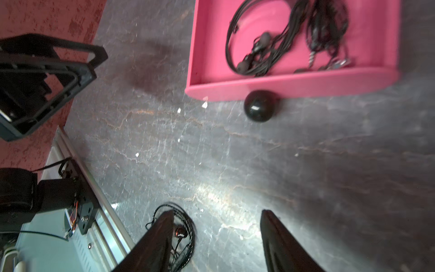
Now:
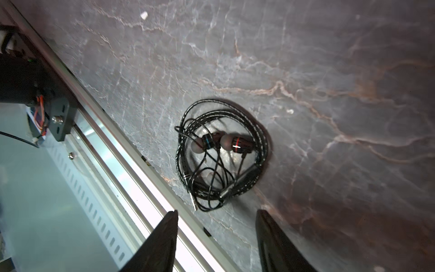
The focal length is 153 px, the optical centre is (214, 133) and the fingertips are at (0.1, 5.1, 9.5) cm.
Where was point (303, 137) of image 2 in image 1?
[209, 226]
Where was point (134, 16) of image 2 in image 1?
[132, 154]
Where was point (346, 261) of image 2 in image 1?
out of view
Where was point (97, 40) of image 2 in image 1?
[113, 166]
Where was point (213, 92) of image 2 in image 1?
[168, 199]
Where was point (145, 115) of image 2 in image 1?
[136, 213]
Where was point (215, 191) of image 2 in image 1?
[171, 266]
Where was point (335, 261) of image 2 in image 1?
out of view
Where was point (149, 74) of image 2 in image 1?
[138, 187]
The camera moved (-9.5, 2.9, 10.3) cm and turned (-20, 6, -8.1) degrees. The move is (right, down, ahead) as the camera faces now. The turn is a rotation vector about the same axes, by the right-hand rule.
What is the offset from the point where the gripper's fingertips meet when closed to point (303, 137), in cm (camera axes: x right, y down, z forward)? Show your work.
Match in image 1: (209, 226)
Lens distortion: small
Without the rotation = (209, 226) rotated by (20, -6, 8.1) degrees = (186, 162)
Parallax in x = 186 - 303 = -117 px
Pixels from centre = 186 - 214 = -28 px
Depth = (focal length * move right - pixels from centre * move ahead) / parallax = (153 * (-9.5) - (-28) * 10.3) / (-117) = (-1453.5 - (-288.4)) / (-117) = -1165.1 / (-117) = 10.0 cm
Right of the camera = (x - centre x) * depth / focal length = (303 - 214) * 10.0 / 153 = 5.8 cm
Down from the camera = (y - centre y) * depth / focal length = (137 - 133) * 10.0 / 153 = 0.3 cm
From the fingertips = (right, down, depth) - fingertips = (5.8, 0.3, 10.0) - (0.1, 5.1, 9.5) = (5.7, -4.8, 0.5) cm
Is that point where the fingertips would close? no
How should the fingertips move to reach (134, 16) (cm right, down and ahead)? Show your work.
Match in image 1: (132, 154)
Lens distortion: small, but non-square pixels can throw off triangulation
Depth: about 15.5 cm
Right of the camera: about -8.1 cm
Down from the camera: about -11.0 cm
From the fingertips = (right, down, depth) - fingertips = (-8.1, -11.0, 15.5) - (0.1, 5.1, 9.5) = (-8.2, -16.1, 6.0) cm
Is that point where the fingertips would close? no
